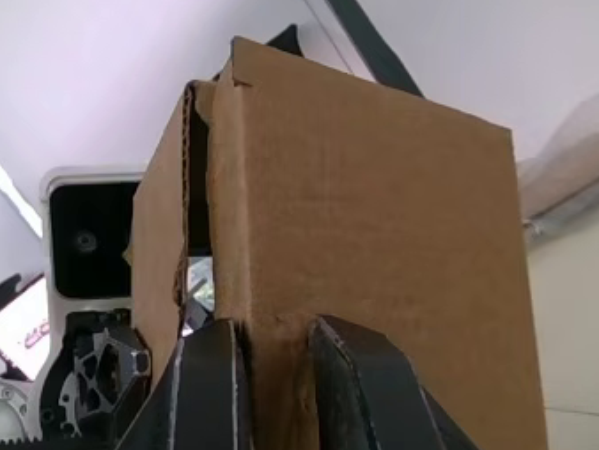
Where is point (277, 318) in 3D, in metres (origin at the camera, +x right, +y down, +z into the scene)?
(-0.004, 0.013, 0.100)

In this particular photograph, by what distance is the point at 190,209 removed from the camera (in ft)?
0.409

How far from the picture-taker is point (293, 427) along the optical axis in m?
0.096

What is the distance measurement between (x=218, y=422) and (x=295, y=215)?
0.047 meters

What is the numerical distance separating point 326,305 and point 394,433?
1.56 inches

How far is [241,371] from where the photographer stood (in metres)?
0.077

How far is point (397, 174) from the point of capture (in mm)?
125

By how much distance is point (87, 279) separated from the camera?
0.230 metres

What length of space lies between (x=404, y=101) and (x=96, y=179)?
13.2cm

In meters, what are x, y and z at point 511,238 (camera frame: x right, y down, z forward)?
(0.040, 0.003, 0.139)

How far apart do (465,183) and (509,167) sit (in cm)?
1.5

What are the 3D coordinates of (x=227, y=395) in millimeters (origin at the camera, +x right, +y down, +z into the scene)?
(-8, 18, 71)

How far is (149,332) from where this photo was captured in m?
0.162

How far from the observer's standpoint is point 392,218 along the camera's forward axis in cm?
12.1

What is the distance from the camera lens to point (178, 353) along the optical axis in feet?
0.263

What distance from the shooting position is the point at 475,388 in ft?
0.401
